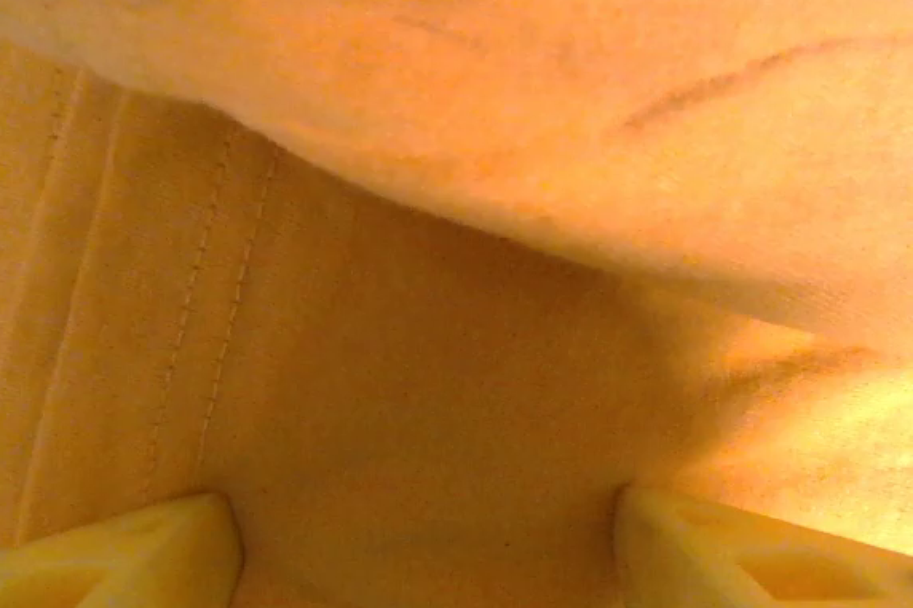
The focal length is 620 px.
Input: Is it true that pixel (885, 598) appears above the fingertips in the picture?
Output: no
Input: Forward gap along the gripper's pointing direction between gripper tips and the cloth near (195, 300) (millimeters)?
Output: 7 mm
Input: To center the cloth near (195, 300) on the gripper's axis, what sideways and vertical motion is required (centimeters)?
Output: 3.1 cm left; 3.3 cm up
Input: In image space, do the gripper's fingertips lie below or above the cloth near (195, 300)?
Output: below
